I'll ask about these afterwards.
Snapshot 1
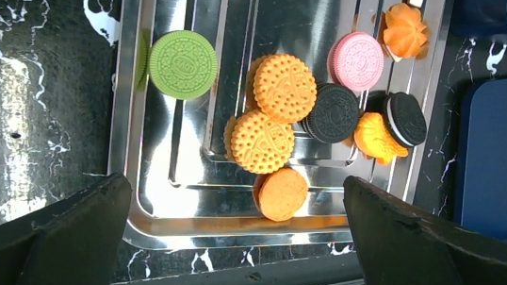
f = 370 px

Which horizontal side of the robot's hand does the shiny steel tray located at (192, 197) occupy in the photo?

left

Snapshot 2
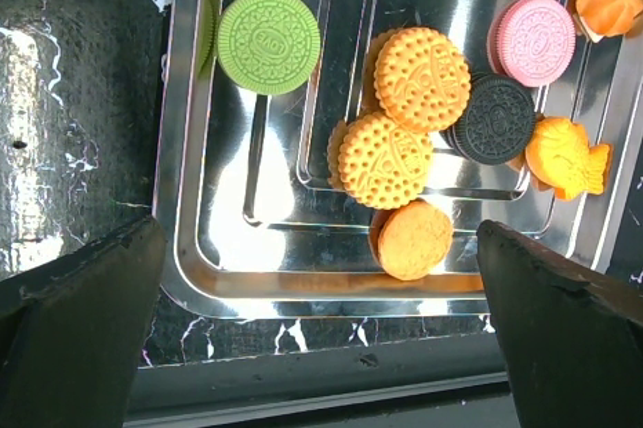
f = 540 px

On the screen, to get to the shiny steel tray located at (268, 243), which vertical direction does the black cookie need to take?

down

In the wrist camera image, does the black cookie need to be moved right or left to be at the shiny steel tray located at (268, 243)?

left

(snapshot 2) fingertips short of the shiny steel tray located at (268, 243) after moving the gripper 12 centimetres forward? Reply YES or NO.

NO.

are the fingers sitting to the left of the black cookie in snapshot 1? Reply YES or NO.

YES.

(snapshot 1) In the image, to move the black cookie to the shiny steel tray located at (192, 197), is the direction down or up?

down

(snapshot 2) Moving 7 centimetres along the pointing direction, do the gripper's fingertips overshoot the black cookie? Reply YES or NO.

NO.

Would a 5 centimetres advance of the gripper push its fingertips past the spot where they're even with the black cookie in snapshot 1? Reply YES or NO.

NO.

